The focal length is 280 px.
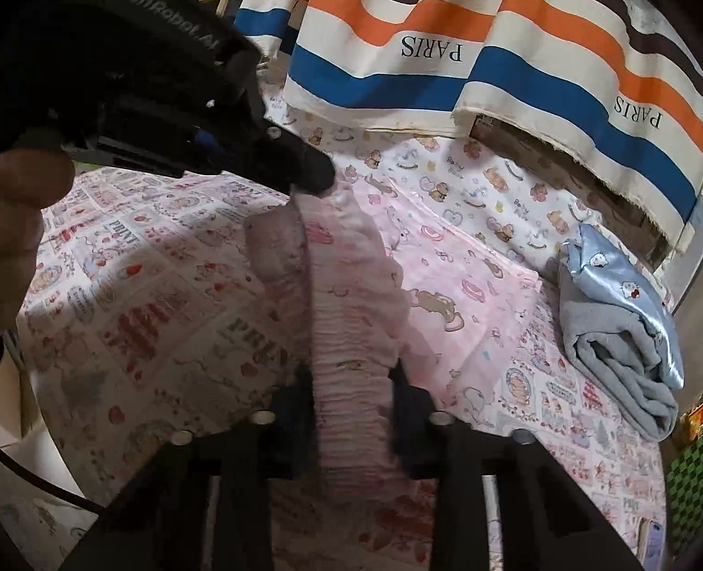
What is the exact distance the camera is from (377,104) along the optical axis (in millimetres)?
358

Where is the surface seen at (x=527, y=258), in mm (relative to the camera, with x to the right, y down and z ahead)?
(298, -48, 403)

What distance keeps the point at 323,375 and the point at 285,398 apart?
0.01 metres

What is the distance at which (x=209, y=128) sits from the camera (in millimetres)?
75

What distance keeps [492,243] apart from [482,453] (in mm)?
439

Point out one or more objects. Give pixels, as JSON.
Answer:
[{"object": "striped cloth", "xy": [442, 56]}]

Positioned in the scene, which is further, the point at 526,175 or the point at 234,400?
the point at 526,175

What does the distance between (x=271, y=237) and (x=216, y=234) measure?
13.0 centimetres

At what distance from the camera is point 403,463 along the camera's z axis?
66 mm

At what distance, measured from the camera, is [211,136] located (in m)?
0.09

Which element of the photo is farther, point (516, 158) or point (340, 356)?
point (516, 158)

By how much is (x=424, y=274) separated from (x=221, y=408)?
0.20 m

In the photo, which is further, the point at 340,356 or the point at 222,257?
the point at 222,257

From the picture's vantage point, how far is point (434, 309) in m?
0.19

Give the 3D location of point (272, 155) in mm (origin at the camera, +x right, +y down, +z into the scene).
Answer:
(-30, -50, 95)

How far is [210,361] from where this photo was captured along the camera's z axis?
12.6 cm

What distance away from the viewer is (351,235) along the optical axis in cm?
11.6

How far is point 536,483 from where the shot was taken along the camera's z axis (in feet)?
0.14
